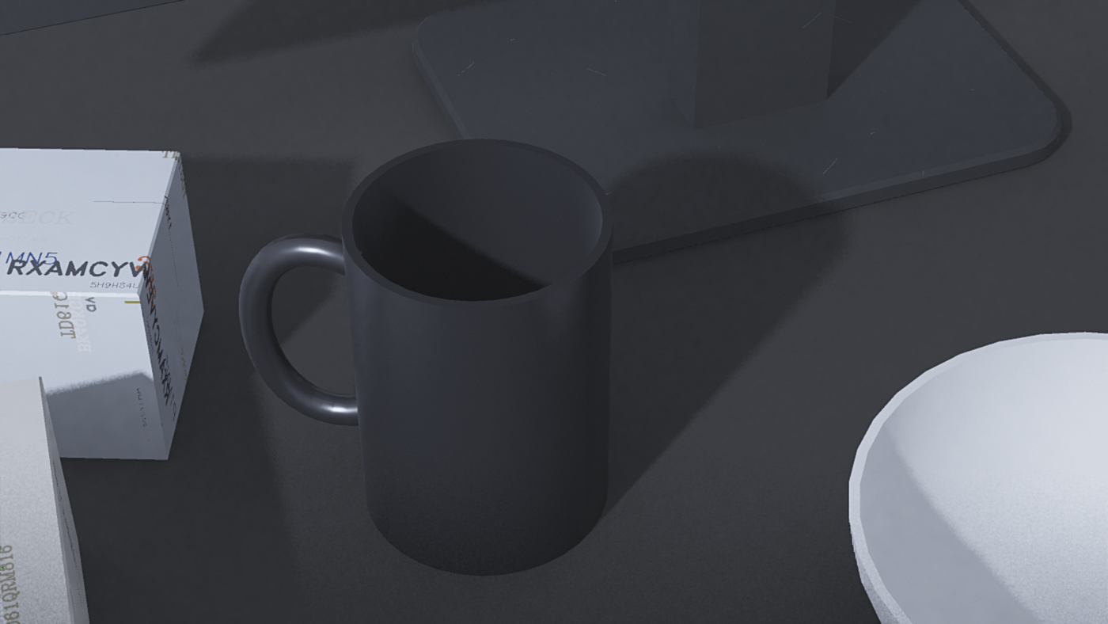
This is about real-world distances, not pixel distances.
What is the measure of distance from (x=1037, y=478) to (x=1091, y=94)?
23.6cm

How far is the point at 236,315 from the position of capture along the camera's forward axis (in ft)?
2.42

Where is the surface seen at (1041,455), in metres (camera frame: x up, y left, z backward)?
(-0.044, -0.150, -0.654)

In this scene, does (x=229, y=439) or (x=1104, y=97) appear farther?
(x=1104, y=97)

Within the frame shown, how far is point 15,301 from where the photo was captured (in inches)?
25.24

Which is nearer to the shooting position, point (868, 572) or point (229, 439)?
point (868, 572)

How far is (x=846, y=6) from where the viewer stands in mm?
865

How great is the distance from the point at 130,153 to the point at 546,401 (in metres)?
0.18

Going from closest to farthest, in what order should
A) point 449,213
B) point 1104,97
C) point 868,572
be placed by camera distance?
point 868,572, point 449,213, point 1104,97

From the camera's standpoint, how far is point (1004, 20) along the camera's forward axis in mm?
875

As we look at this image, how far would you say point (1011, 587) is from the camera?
2.088 feet

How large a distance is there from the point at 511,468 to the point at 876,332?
0.17m

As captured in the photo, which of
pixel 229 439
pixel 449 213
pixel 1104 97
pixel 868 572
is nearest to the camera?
pixel 868 572

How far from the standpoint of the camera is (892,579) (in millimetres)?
612

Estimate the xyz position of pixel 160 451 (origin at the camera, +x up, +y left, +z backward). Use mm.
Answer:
(-45, 126, -681)

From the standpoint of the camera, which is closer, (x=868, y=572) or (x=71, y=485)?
(x=868, y=572)

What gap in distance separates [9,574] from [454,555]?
0.468ft

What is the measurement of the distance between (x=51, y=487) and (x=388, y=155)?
0.26m

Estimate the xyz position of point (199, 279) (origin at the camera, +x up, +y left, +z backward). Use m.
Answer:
(0.012, 0.126, -0.753)

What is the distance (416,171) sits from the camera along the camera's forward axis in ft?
2.07

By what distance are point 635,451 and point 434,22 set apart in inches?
9.74

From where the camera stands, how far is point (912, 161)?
78.6 cm

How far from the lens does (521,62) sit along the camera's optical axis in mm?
836
